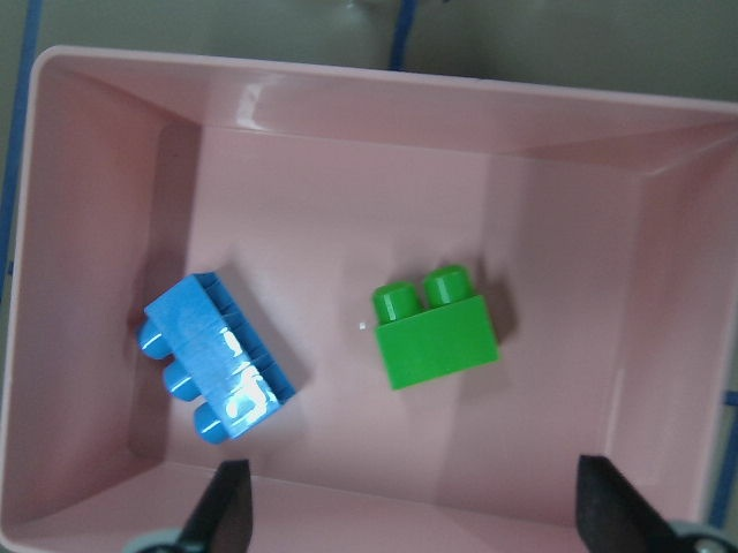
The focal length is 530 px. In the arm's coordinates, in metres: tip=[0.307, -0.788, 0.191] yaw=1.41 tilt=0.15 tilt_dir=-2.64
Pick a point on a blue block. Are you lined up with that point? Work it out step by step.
Blue block: pixel (217, 372)
Going straight down, the gripper lands at: (418, 386)
Gap right in the image ~ -0.118 m
Gap up in the image ~ 0.008 m
Image right, in the arm's axes = (cos(yaw), sin(yaw)) = (cos(1.41), sin(1.41)) = (0.160, 0.987)
Image up, in the arm's axes = (-sin(yaw), cos(yaw)) = (-0.987, 0.160)
Move = gap right * image right + gap up * image up = -0.118 * (0.160, 0.987) + 0.008 * (-0.987, 0.160) = (-0.027, -0.115) m
Goal = tip + move = (0.307, -0.788) + (-0.027, -0.115) = (0.280, -0.903) m
Length of the move = sqrt((-0.027)**2 + (-0.115)**2) = 0.118 m
Lined up (within 0.02 m)? 0.118 >= 0.02, so no
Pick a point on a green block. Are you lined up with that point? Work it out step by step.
Green block: pixel (436, 335)
Going straight down, the gripper lands at: (418, 386)
Gap right in the image ~ 0.011 m
Gap up in the image ~ 0.028 m
Image right, in the arm's axes = (cos(yaw), sin(yaw)) = (cos(1.41), sin(1.41)) = (0.160, 0.987)
Image up, in the arm's axes = (-sin(yaw), cos(yaw)) = (-0.987, 0.160)
Move = gap right * image right + gap up * image up = 0.011 * (0.160, 0.987) + 0.028 * (-0.987, 0.160) = (-0.026, 0.015) m
Goal = tip + move = (0.307, -0.788) + (-0.026, 0.015) = (0.281, -0.773) m
Length of the move = sqrt((-0.026)**2 + 0.015**2) = 0.030 m
Lined up (within 0.02 m)? 0.030 >= 0.02, so no
